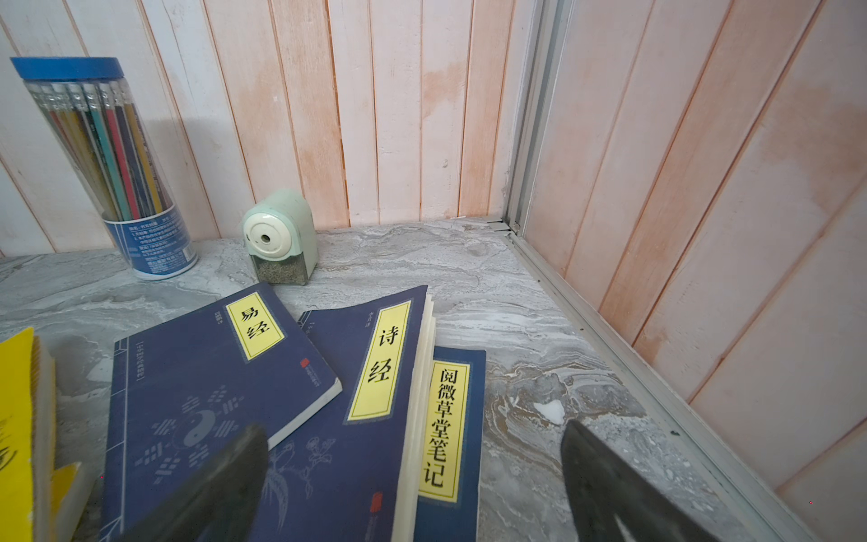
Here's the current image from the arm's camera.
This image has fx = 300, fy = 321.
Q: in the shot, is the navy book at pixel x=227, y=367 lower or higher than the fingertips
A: higher
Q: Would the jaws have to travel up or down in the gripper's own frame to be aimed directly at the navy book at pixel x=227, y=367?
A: down
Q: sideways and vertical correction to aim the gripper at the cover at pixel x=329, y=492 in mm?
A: 44 mm left and 73 mm down
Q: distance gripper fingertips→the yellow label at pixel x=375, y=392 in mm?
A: approx. 101 mm
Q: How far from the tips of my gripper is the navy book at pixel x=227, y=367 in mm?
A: approx. 209 mm
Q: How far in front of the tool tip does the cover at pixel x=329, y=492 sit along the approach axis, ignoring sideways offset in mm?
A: approx. 26 mm
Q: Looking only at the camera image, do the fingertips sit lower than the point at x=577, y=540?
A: no
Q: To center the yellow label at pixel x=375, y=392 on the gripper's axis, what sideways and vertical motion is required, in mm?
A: 27 mm left and 62 mm down
